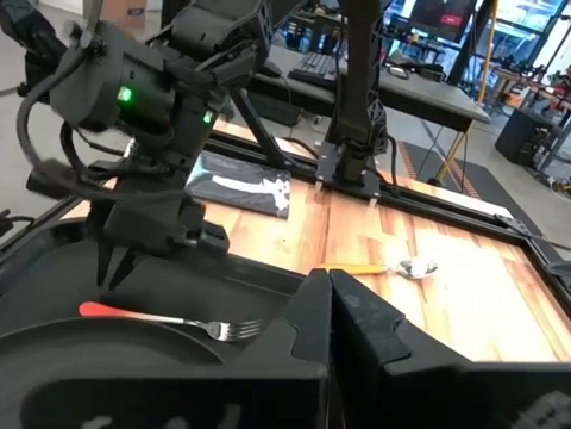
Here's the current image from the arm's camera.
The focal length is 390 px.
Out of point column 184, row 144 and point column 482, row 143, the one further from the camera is point column 482, row 143.
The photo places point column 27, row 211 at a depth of 6 feet.
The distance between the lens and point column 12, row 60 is 10 feet.
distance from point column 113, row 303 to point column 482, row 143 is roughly 18 feet
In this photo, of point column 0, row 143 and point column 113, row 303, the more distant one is point column 0, row 143.
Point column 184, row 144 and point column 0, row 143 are 8 feet apart.
